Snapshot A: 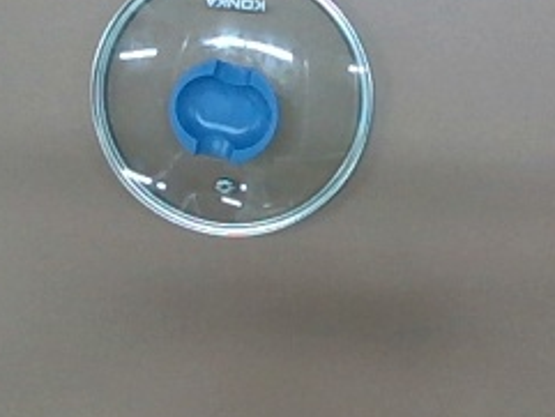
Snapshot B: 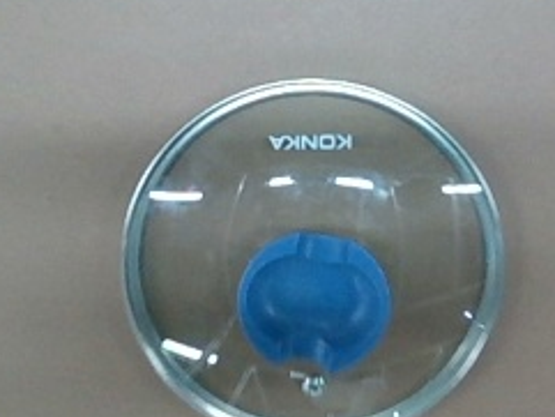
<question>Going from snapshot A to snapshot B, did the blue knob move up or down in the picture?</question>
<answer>down</answer>
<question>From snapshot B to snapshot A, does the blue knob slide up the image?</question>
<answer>yes</answer>
